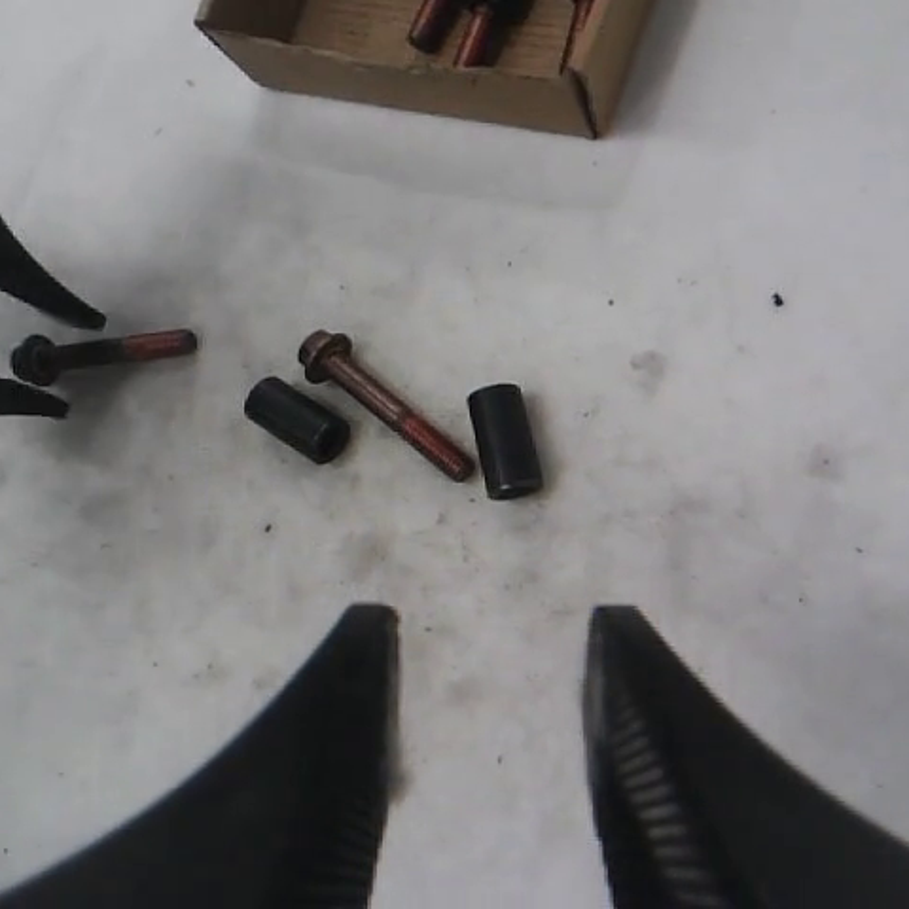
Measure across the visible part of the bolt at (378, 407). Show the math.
True size ≈ 7.1 cm
Opposite edges: (306, 338), (451, 478)
Apparent size = √((451 - 306)² + (478 - 338)²) = 202 px
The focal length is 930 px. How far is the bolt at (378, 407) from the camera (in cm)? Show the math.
Distance from the camera = focal length · true size / apparent size = 930 · 7.1 / 202 = 32.7 cm
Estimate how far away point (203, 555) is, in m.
0.332
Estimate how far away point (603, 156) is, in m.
0.315
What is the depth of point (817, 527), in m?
0.263
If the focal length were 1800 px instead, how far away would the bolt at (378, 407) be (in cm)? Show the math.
Distance from the camera = focal length · true size / apparent size = 1800 · 7.1 / 202 = 63.3 cm
